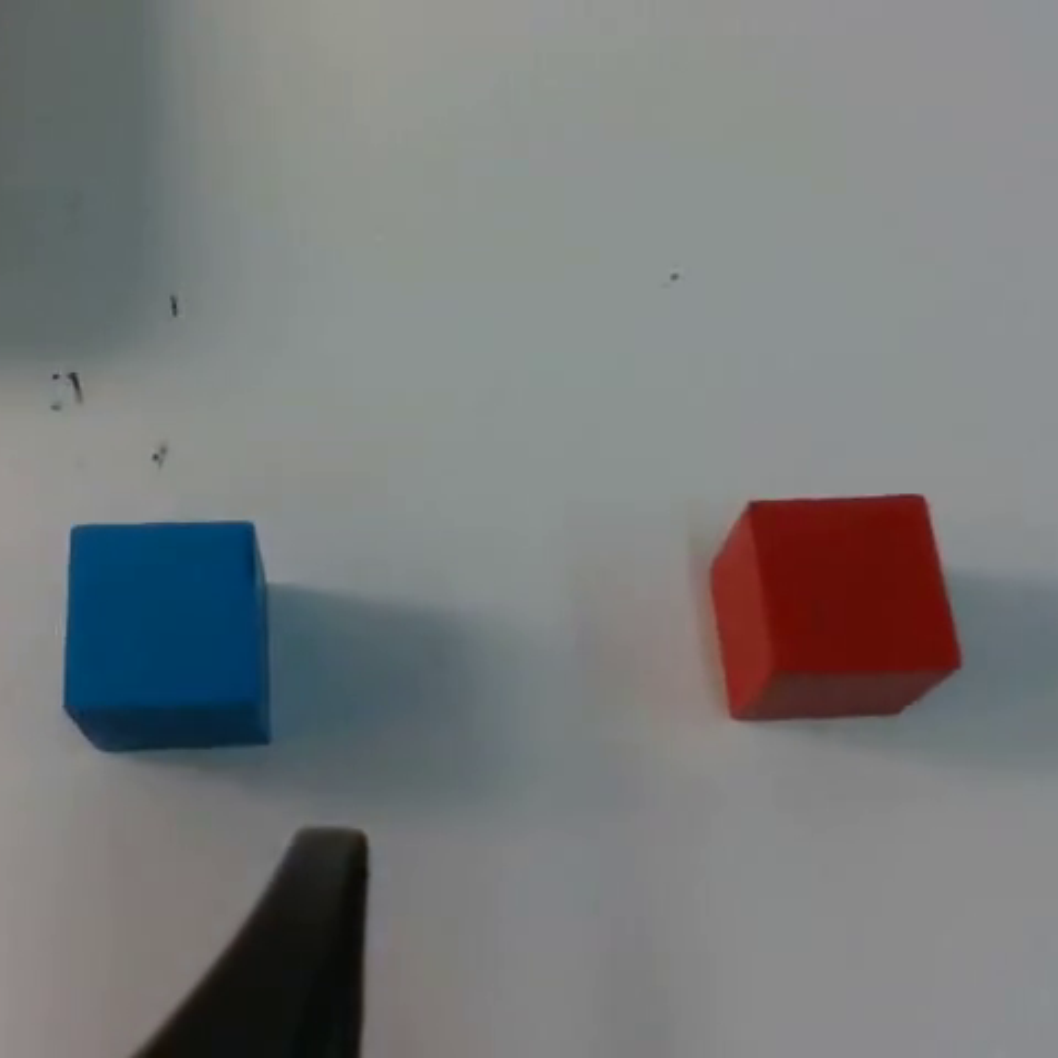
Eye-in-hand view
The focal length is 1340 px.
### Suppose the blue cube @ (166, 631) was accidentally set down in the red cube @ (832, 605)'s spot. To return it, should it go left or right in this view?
left

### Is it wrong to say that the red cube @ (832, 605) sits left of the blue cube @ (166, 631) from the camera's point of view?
yes

